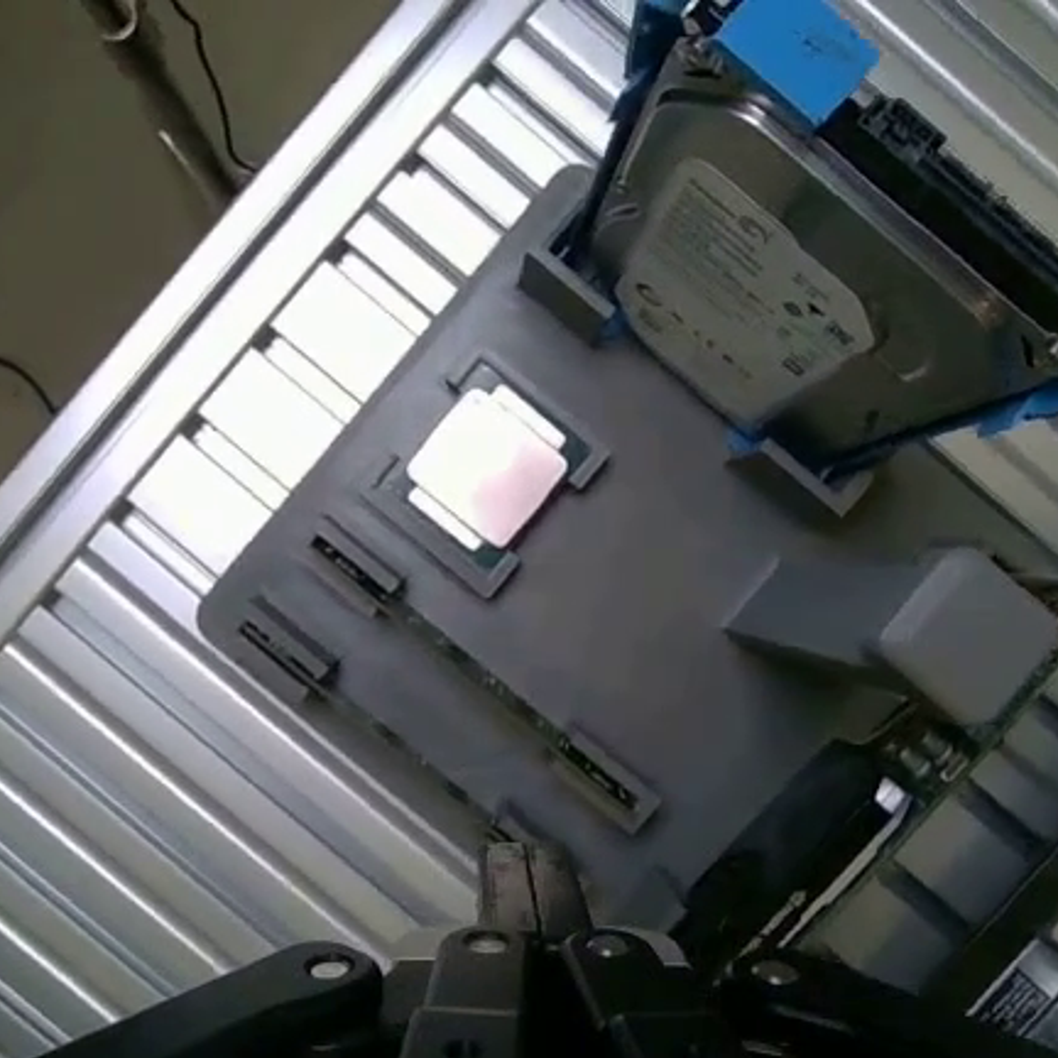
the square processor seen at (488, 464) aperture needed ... 4.3 cm
